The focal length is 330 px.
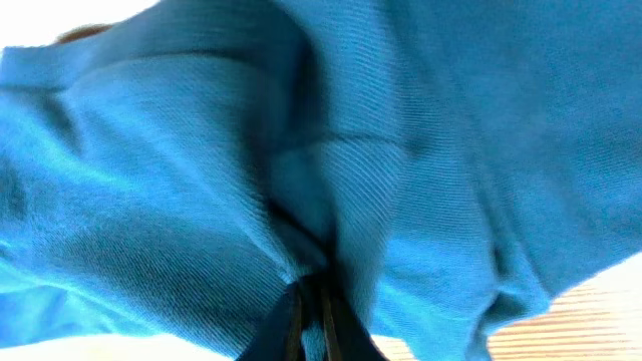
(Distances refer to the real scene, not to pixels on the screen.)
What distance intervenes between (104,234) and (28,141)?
50 mm

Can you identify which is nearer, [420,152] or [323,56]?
[323,56]

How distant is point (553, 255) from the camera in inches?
6.16

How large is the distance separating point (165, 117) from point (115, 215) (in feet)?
0.147

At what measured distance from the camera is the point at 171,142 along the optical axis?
4.15 inches

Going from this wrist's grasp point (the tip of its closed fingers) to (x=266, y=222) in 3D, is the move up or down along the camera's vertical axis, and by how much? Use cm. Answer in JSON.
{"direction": "up", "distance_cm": 2.1}

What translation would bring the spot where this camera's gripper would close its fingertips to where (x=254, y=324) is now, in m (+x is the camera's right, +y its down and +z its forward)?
(-0.020, 0.012, 0.010)

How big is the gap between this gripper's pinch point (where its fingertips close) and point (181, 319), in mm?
48

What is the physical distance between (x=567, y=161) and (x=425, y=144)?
0.063 metres

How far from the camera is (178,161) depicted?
0.354 ft

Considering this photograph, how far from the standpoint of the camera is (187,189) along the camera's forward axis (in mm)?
112

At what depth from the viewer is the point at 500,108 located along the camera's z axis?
12.8 centimetres

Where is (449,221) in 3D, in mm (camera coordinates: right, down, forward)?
(58, 18, 142)

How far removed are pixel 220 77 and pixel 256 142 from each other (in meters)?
0.022

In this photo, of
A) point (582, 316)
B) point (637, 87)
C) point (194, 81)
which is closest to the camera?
point (194, 81)

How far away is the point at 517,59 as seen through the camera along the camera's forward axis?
11.8cm

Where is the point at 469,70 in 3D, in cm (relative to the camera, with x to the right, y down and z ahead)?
(5.7, -4.1, 12.1)

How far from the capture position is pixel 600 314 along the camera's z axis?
0.586 ft

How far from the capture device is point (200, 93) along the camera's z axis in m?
0.098

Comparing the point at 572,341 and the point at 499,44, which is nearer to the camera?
the point at 499,44

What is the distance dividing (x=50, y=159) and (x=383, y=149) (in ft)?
0.416

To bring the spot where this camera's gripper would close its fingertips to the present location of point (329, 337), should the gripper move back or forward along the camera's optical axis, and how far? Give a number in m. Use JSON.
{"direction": "back", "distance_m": 0.029}

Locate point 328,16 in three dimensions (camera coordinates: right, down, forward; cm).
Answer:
(0.3, -5.2, 10.3)

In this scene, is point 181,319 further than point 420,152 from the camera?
No

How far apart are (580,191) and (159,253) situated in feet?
0.569

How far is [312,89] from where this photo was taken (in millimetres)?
113

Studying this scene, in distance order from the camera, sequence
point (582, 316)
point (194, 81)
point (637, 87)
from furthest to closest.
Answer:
1. point (582, 316)
2. point (637, 87)
3. point (194, 81)
